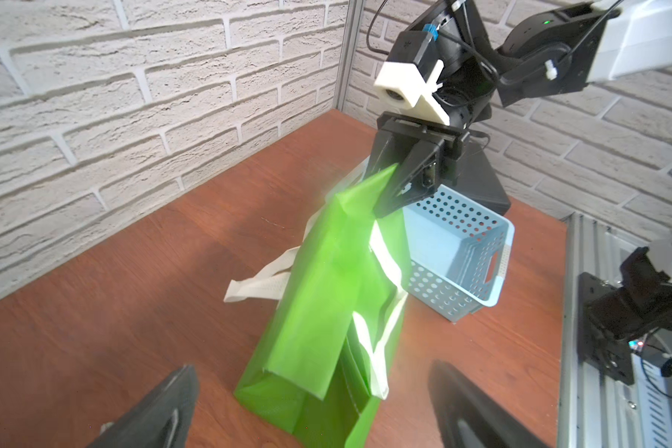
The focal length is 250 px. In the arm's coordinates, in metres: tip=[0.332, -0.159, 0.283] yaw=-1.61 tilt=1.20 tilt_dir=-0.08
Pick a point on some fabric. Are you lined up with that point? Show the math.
Fabric: pixel (323, 295)
Where the gripper would land, going straight down: (293, 438)
Error right in the image ≈ 0.008 m
Error up in the image ≈ 0.050 m
Image right, in the arm's axes = (cos(yaw), sin(yaw)) = (cos(-1.61), sin(-1.61)) = (-0.039, -0.999)
Image up, in the arm's axes = (-sin(yaw), cos(yaw)) = (0.999, -0.039)
Move = error right × image right + error up × image up = 0.008 × (-0.039, -0.999) + 0.050 × (0.999, -0.039) = (0.050, -0.010) m
Goal = tip + move = (0.332, -0.159) + (0.050, -0.010) = (0.382, -0.169) m
Distance to move = √(0.050² + (-0.010)²) = 0.051 m
Lined up (within 0.02 m)? 0.051 ≥ 0.02, so no
